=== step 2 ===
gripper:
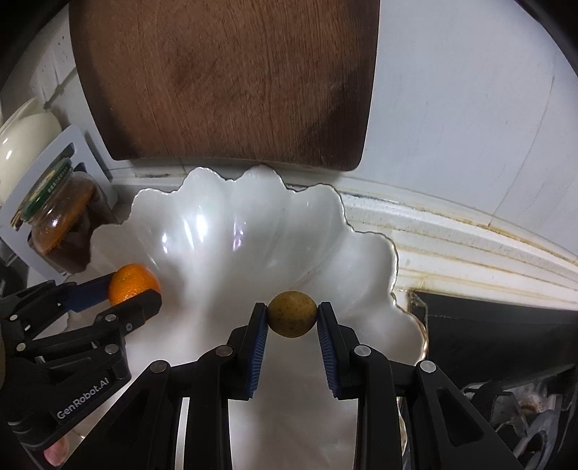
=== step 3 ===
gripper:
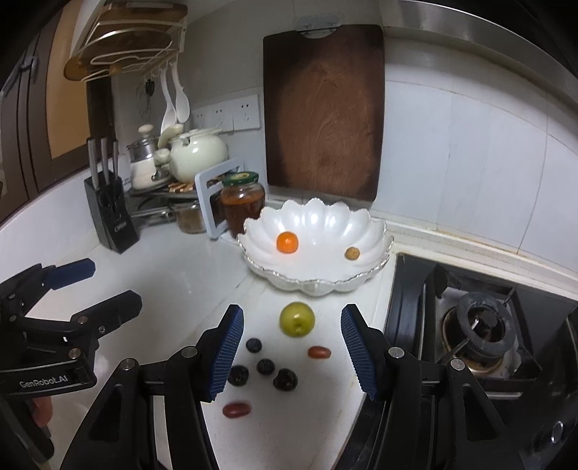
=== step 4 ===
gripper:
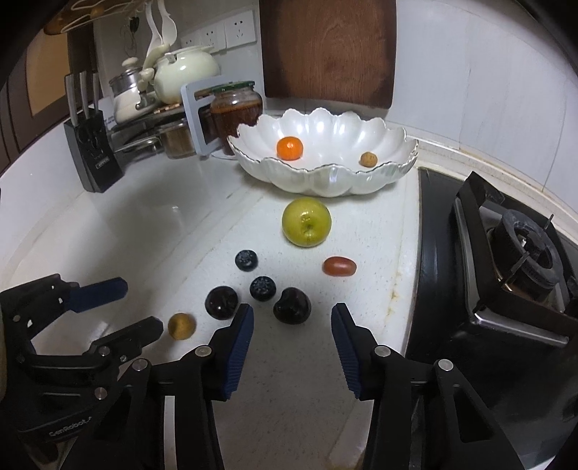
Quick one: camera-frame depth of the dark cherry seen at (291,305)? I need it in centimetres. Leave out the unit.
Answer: 16.0
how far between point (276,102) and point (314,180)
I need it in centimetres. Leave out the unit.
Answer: 34.6
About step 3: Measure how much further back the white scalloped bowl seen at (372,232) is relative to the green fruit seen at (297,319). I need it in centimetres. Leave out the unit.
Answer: 16.4
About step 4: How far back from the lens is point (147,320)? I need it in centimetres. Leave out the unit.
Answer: 11.2
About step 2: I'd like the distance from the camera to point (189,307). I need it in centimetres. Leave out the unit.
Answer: 18.1
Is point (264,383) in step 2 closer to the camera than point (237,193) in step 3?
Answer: yes
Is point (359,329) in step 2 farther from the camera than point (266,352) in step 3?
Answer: no
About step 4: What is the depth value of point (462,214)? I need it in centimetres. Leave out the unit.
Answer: 22.7
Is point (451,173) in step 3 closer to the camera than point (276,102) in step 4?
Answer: yes
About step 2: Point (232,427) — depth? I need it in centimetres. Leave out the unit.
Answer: 12.3
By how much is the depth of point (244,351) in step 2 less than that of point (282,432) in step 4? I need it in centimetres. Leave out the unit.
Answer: 3.3
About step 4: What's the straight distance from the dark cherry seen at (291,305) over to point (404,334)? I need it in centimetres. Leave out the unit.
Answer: 9.5
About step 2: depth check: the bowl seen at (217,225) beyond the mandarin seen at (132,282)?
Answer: yes
